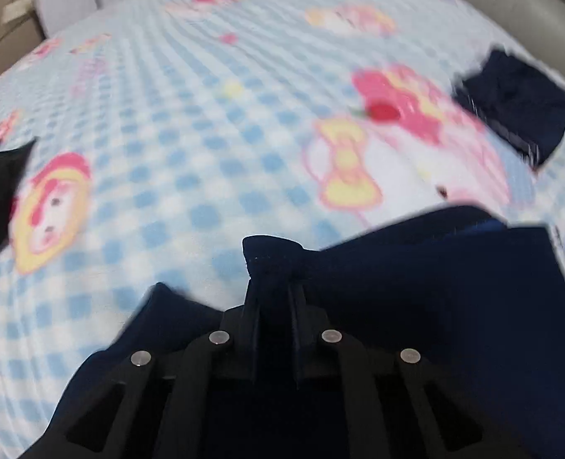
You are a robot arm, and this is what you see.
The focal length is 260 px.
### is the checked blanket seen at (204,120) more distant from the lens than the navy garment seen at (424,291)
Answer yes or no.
yes

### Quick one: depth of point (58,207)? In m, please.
0.142 meters

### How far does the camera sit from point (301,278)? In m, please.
0.117 meters

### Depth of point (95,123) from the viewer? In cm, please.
19.6 centimeters

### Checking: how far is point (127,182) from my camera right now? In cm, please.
15.4 centimeters

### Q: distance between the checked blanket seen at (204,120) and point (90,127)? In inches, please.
5.3 inches

